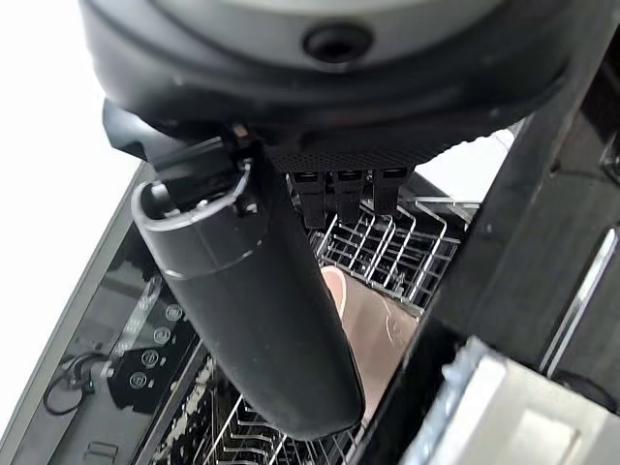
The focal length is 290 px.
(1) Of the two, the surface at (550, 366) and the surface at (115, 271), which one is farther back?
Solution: the surface at (115, 271)
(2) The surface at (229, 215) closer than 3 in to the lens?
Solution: yes
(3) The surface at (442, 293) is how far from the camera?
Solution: 3.8 in
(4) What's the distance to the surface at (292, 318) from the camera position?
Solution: 2.7 in
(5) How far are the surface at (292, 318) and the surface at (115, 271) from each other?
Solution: 10.0 in
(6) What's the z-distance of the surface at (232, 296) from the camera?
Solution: 2.5 in
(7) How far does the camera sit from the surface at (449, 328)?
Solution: 3.7 in
